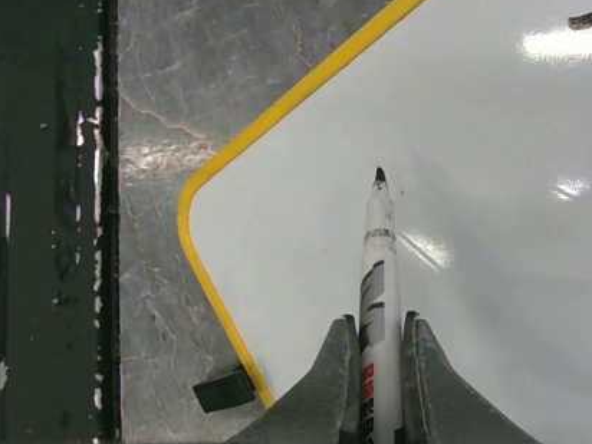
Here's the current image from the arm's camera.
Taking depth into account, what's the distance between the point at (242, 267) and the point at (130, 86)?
The segment joining the point at (242, 267) and the point at (130, 86) has a length of 0.114m.

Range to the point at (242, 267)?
The distance between the lens and the point at (242, 267) is 0.244m.

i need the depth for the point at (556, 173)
From the viewpoint of this photo, the point at (556, 173) is 0.166m away.

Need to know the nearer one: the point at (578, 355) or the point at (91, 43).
In the depth comparison of the point at (578, 355) and the point at (91, 43), the closer one is the point at (578, 355).

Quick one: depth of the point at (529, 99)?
The point at (529, 99) is at a depth of 0.166m.

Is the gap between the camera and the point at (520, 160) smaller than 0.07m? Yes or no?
No

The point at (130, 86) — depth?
Relative to the camera, the point at (130, 86) sits at a depth of 0.305m.

